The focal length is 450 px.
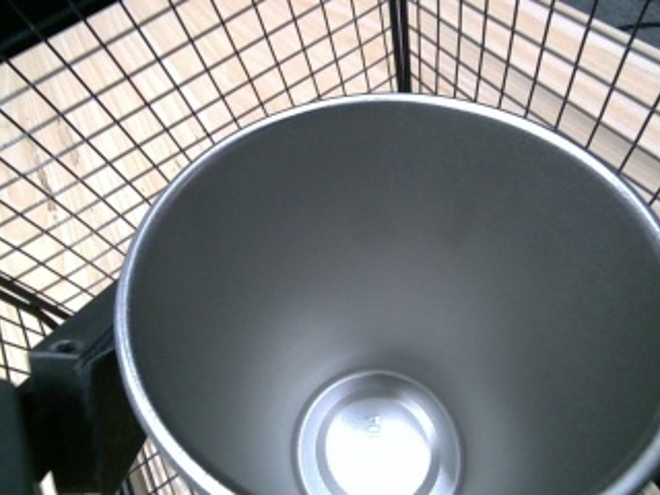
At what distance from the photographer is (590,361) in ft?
0.25

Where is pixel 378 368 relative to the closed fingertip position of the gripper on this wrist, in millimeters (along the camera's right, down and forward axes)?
(6, 27, 11)

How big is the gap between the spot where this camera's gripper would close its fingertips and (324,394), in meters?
0.04

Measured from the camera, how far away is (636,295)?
0.07 meters

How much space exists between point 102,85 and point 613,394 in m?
0.37

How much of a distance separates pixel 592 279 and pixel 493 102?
0.664 ft

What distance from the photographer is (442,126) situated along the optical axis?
0.267 ft

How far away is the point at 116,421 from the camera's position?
0.218 feet

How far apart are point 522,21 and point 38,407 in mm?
313

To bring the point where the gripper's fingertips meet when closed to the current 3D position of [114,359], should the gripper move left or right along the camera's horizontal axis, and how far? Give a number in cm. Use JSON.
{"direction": "left", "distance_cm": 3.9}

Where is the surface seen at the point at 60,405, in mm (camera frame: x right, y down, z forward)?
(-37, 22, 61)

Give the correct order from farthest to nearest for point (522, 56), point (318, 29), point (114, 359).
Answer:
point (318, 29), point (522, 56), point (114, 359)

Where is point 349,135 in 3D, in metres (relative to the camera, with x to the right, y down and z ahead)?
(0.004, -0.021, 0.084)

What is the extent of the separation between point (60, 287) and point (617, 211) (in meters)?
0.26

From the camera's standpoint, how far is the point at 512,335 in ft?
0.30

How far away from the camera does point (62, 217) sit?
27.3cm

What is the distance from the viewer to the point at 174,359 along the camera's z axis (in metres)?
0.07

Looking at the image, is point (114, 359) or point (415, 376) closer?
point (114, 359)

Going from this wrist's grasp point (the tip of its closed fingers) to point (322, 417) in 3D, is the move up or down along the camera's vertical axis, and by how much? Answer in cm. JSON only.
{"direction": "down", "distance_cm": 4.0}

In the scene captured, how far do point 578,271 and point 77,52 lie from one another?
16.40 inches

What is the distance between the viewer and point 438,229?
95 mm

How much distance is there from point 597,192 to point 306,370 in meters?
0.08

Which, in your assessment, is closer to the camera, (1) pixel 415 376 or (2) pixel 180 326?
(2) pixel 180 326

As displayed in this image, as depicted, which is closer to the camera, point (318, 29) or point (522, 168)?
point (522, 168)

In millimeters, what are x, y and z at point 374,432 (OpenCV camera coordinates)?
(12, 49, 119)

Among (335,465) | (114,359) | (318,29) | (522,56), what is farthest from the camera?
(318,29)

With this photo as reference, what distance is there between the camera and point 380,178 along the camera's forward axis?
0.09 m
